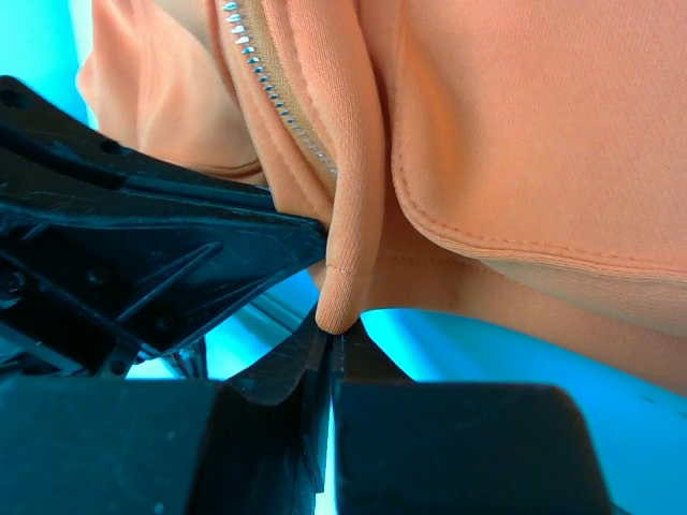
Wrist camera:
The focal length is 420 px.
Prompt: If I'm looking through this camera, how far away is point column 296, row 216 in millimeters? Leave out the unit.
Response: 137

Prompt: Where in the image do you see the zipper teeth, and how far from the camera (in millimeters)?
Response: column 274, row 102, 114 mm

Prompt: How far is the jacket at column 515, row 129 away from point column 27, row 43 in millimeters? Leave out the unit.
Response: 609

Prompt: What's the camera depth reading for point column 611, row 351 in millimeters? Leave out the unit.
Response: 101

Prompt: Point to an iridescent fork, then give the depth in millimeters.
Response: Iridescent fork not visible

